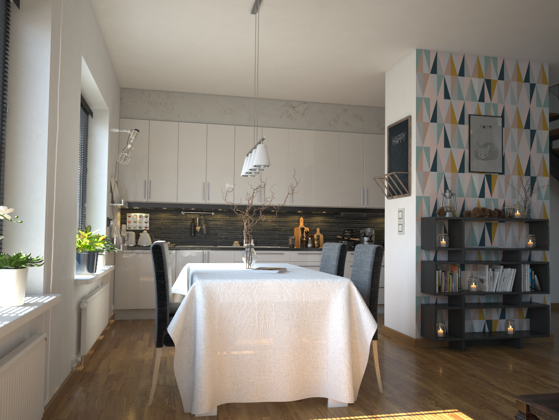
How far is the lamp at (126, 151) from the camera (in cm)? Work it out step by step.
Edge pixels: (129, 130), (126, 165)
Actual size ≈ 36.7 cm
Size in the image = √((129 - 126)² + (165 - 130)²) = 35 px
Focal length ≈ 480 px
Depth = focal length · actual size / size in the image = 480 · 36.7 / 35 = 503.3 cm
